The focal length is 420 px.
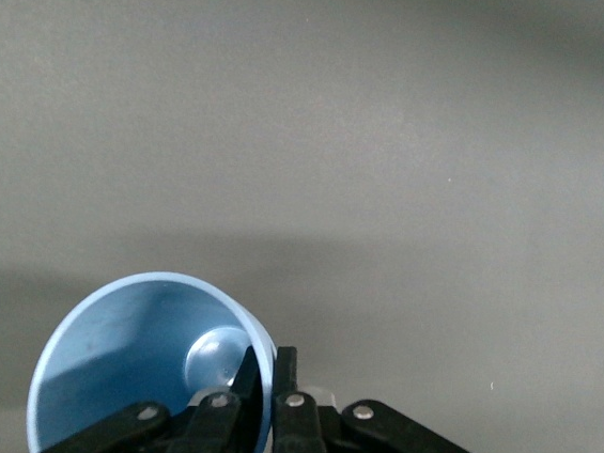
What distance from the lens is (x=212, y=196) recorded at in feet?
0.85

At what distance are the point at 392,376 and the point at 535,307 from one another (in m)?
0.16

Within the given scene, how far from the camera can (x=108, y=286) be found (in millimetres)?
151

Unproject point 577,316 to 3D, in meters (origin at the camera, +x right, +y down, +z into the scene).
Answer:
(0.275, 0.090, 0.412)

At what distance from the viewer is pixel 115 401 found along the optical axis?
0.16 meters

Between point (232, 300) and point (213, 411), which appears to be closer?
point (213, 411)

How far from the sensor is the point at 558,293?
1.298 feet

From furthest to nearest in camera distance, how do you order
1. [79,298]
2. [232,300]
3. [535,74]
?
[535,74] → [79,298] → [232,300]

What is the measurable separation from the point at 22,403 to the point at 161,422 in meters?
0.19

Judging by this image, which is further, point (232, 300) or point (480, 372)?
point (480, 372)

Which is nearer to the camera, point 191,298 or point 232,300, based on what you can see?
point 232,300

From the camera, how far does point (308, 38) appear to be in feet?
0.87

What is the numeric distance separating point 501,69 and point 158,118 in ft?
0.86

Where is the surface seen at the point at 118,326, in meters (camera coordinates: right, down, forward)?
(-0.072, 0.039, 0.160)

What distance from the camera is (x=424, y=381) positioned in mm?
351

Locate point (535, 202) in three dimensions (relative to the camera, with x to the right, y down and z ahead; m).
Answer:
(0.204, -0.021, 0.363)

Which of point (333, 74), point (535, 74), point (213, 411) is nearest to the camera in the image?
point (213, 411)

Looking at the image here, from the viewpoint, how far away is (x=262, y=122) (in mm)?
262

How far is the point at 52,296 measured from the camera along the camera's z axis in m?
0.23

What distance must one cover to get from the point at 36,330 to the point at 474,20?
1.180 ft

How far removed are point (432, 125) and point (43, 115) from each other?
0.830ft

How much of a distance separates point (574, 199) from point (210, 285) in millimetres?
372

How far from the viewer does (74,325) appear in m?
0.14
